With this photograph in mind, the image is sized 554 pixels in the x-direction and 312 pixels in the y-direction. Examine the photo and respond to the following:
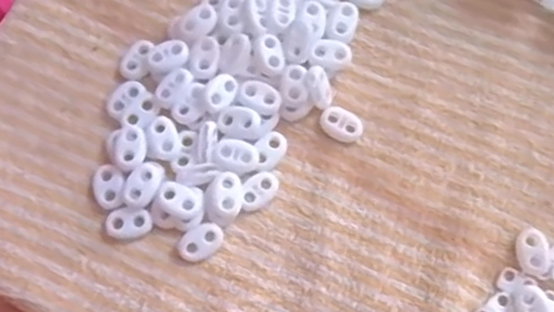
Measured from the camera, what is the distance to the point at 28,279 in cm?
33.1

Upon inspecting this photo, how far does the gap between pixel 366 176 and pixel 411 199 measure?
0.026 metres

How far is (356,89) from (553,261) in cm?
13.0

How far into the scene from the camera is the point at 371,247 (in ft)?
1.102

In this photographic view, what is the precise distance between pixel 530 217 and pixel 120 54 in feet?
0.746

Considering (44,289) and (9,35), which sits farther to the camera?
(9,35)

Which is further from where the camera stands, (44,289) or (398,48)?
(398,48)

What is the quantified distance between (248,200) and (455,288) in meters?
0.109

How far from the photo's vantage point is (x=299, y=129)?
351 millimetres

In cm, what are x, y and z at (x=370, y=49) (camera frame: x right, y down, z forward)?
(5.0, -5.6, 36.4)

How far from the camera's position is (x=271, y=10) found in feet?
1.158

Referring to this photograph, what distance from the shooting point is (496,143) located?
35.0 cm

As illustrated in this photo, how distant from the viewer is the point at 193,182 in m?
0.333

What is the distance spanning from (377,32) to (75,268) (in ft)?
0.645

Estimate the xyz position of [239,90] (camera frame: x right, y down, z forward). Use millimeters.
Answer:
(-19, -32, 343)

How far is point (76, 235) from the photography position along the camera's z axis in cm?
33.6

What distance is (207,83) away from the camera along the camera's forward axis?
0.341m

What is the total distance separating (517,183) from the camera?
0.346 meters

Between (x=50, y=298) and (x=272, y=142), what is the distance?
131 millimetres

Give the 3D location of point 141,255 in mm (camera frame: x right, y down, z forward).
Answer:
(-66, 48, 333)
